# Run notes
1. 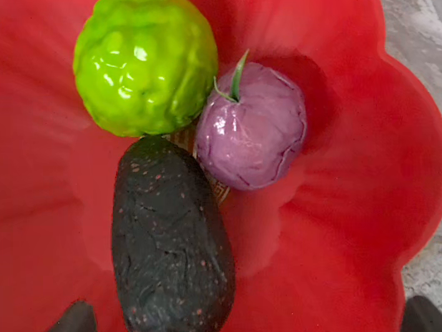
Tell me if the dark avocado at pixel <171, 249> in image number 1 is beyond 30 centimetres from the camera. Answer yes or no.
No
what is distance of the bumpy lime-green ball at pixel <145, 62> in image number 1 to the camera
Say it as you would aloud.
Eighteen centimetres
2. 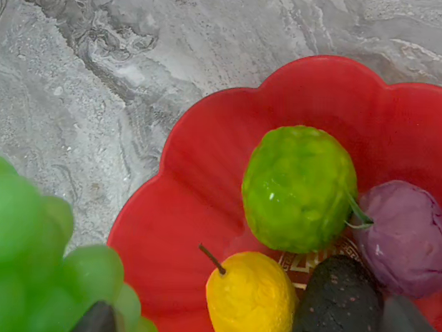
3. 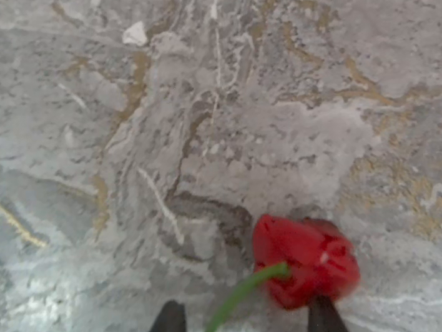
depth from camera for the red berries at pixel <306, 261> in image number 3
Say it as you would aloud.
Eleven centimetres
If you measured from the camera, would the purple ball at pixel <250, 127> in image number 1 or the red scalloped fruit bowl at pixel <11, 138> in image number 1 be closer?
The purple ball
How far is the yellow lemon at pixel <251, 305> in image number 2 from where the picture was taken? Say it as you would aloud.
Twenty-four centimetres
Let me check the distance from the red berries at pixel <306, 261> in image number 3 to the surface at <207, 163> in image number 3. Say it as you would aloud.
Three centimetres
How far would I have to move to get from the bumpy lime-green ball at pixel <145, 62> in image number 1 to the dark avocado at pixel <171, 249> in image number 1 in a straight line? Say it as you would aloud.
Eight centimetres
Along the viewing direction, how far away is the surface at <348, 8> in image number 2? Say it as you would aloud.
Thirty-five centimetres
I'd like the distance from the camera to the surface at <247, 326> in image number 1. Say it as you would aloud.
Twenty-two centimetres
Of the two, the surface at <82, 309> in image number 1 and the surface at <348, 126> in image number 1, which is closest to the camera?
The surface at <82, 309> in image number 1
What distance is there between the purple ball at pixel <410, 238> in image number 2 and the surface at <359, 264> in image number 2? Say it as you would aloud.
Three centimetres
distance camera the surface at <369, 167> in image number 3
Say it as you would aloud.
Twelve centimetres
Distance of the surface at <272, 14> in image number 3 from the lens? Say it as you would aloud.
Eleven centimetres
